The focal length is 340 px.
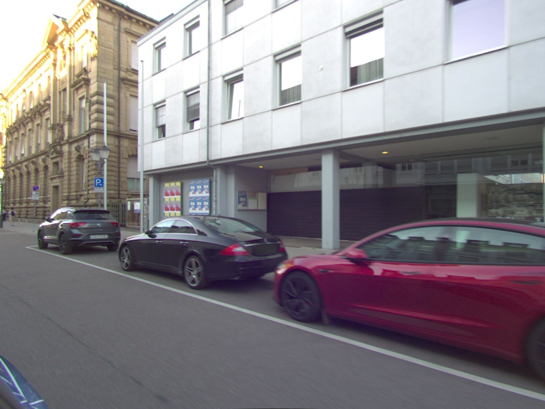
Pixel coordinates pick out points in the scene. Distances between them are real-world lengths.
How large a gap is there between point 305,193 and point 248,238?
992 cm

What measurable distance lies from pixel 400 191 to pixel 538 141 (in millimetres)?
4421

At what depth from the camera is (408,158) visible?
13.5 meters

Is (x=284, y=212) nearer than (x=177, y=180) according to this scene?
Yes

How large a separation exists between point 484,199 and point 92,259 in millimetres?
13304

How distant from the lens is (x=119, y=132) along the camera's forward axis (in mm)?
27568

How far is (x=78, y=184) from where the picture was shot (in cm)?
2962

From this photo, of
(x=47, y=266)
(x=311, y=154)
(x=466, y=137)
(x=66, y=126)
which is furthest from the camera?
(x=66, y=126)

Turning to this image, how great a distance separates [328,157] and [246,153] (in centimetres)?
393

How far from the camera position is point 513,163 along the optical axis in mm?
14118

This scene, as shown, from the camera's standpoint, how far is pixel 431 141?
10530 millimetres

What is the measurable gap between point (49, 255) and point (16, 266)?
88.1 inches

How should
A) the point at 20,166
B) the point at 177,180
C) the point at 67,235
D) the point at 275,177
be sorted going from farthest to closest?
the point at 20,166
the point at 177,180
the point at 275,177
the point at 67,235

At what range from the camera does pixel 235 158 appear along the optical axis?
14983 mm

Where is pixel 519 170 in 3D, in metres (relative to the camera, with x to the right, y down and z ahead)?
(12.25, -1.64, 16.59)

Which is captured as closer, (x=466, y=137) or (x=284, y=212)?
(x=466, y=137)

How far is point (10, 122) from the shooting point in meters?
48.4

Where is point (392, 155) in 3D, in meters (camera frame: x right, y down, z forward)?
(4.62, -1.81, 12.94)

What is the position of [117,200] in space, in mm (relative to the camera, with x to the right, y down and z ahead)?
(-12242, -296, 27163)

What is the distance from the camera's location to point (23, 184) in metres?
41.7

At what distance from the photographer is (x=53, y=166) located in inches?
1290

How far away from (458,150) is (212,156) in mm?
10161

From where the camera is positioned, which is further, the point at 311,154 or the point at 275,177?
the point at 275,177
